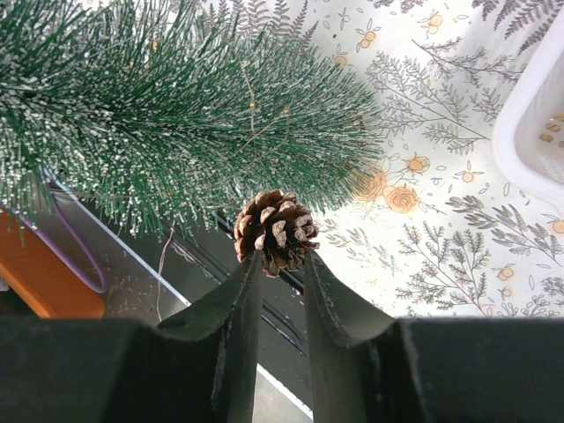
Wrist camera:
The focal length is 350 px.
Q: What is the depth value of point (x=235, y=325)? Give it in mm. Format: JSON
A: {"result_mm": 83}
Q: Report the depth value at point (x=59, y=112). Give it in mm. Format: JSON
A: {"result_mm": 125}
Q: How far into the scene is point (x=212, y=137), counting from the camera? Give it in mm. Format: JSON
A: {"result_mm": 175}
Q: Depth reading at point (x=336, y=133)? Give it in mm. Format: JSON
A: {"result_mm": 245}
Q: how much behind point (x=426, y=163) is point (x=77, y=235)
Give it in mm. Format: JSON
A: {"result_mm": 198}
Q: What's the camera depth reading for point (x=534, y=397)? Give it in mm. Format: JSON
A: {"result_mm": 29}
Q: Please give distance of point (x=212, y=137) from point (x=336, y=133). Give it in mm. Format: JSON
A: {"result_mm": 103}
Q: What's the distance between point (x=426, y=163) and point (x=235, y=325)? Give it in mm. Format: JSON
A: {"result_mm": 310}
